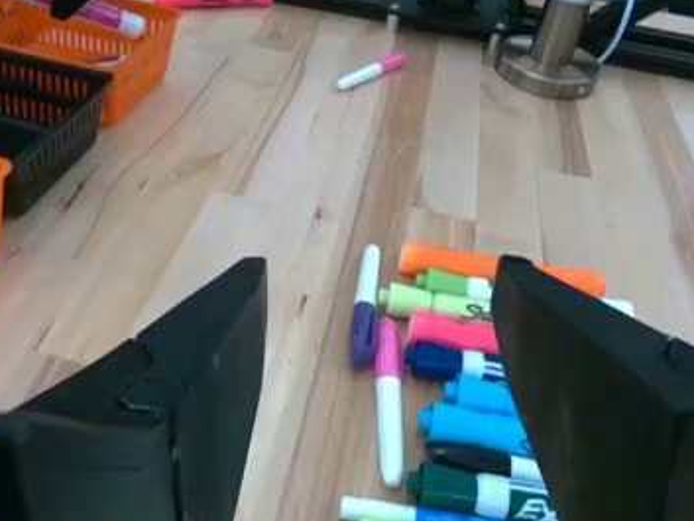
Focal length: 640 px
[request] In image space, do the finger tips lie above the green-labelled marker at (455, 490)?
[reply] yes
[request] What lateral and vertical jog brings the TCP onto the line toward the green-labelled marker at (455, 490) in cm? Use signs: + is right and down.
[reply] [+4.3, +15.8]
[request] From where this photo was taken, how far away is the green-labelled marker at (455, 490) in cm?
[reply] 26.6
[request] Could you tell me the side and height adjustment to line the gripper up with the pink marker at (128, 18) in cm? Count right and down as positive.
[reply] [-16.8, -0.3]
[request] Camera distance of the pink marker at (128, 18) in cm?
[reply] 50.0
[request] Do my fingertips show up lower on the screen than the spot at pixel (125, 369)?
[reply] no
